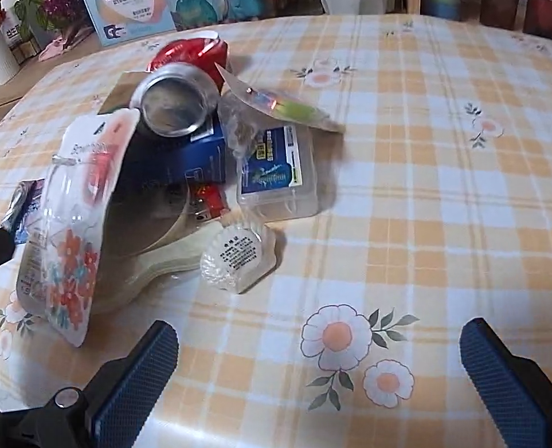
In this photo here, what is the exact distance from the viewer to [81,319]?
0.205 m

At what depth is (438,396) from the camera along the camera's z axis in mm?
155

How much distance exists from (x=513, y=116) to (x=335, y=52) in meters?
0.224

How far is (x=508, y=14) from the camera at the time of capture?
1.411ft

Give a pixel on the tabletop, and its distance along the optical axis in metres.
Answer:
(521,180), 0.227 metres

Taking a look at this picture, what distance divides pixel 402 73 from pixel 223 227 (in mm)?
258

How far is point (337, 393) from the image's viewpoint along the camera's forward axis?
0.553ft

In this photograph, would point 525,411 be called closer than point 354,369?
Yes

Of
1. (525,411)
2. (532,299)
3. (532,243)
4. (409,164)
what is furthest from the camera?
(409,164)

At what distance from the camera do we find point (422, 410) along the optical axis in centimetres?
15.2

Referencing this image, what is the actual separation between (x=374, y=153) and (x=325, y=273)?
0.375 feet

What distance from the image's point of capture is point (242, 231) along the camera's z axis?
0.222 meters

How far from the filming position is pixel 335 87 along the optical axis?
0.341 metres

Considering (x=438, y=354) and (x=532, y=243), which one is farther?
(x=532, y=243)

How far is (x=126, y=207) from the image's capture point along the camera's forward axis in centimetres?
25.6

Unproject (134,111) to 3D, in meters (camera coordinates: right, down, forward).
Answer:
(-0.100, -0.077, 0.224)

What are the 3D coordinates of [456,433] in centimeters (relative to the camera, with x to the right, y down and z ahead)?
(8.9, 10.8, 14.0)
